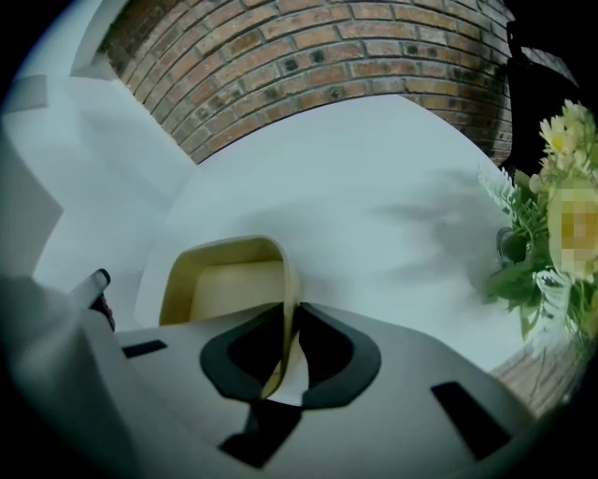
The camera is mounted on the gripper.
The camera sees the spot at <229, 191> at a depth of 26.9 centimetres.
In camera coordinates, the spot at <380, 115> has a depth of 22.8 centimetres.
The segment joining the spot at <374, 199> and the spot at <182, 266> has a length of 24.8 centimetres.
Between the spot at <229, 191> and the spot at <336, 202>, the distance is 22.3 centimetres.
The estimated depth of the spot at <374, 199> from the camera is 14.6 centimetres.
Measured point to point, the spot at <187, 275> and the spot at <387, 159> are 31.3 centimetres apart.
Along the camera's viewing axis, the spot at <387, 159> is 16.6 centimetres out.
